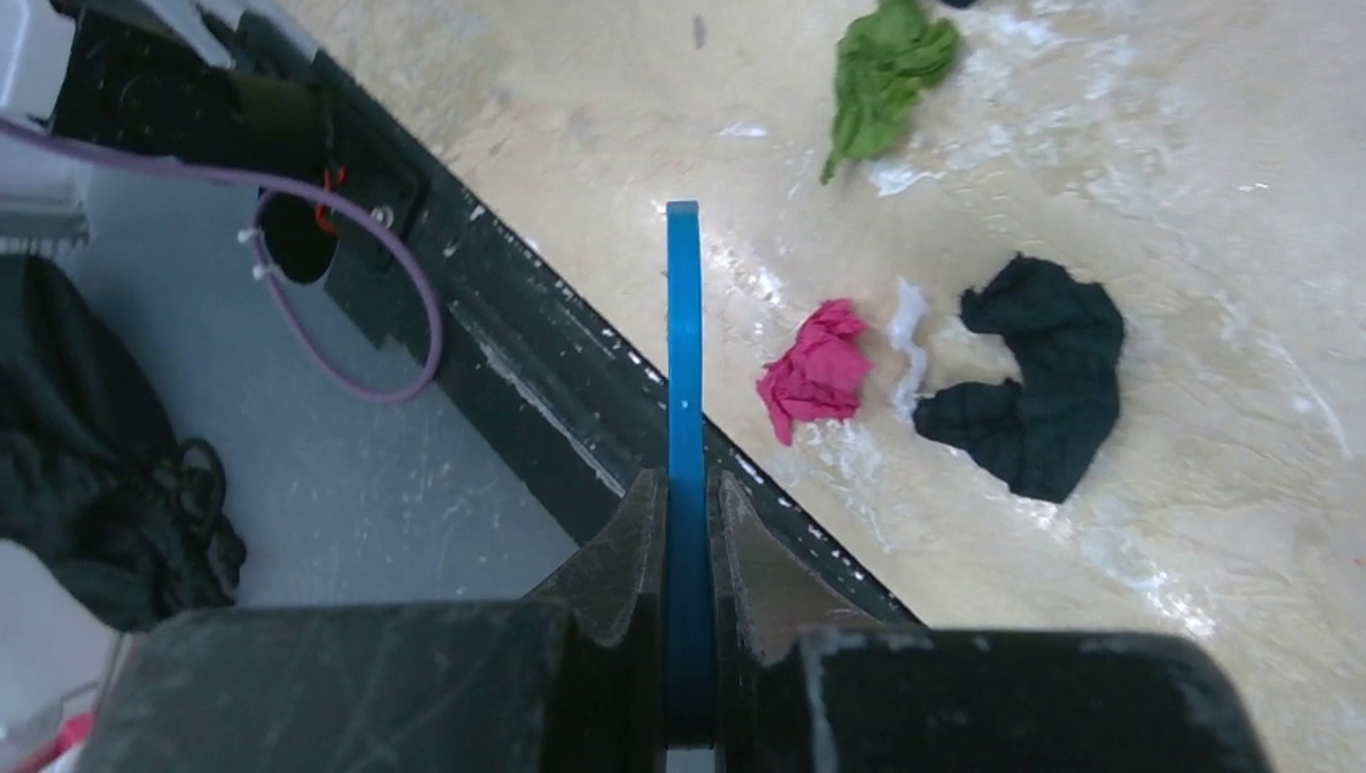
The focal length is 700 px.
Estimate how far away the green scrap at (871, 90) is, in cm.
28.5
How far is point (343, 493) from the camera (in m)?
0.50
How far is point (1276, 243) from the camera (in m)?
0.23
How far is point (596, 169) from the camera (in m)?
0.36
